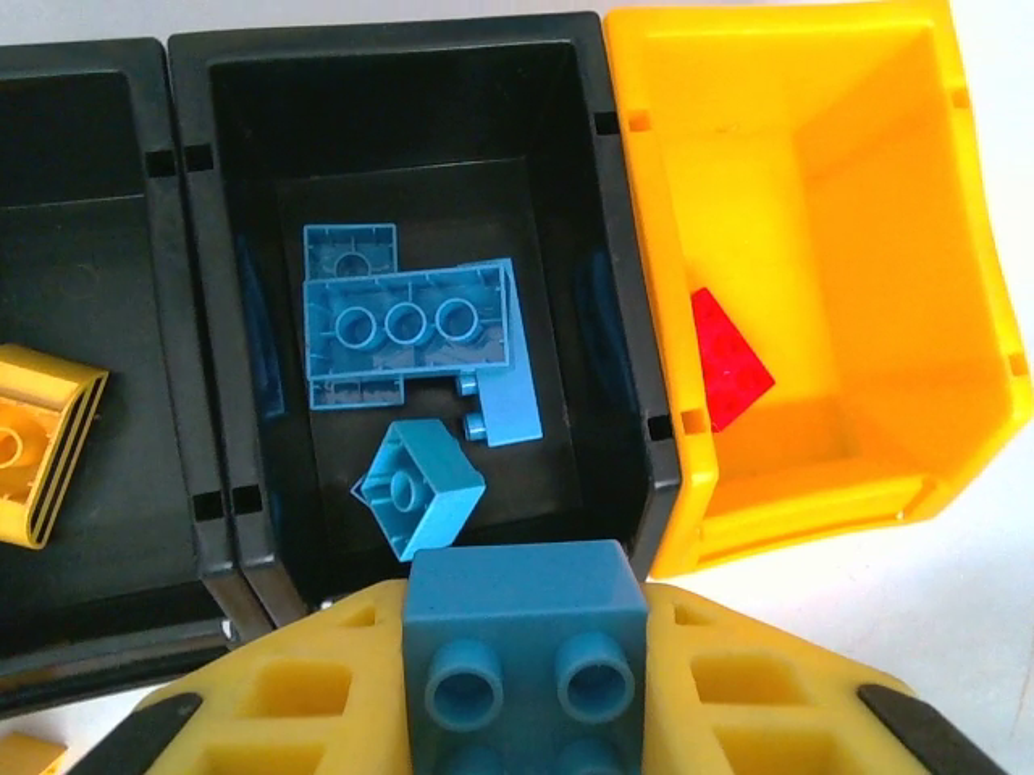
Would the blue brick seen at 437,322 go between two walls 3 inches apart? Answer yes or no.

Yes.

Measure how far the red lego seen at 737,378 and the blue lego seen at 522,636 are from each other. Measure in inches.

~7.6 inches.

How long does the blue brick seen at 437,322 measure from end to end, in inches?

~2.4 inches.

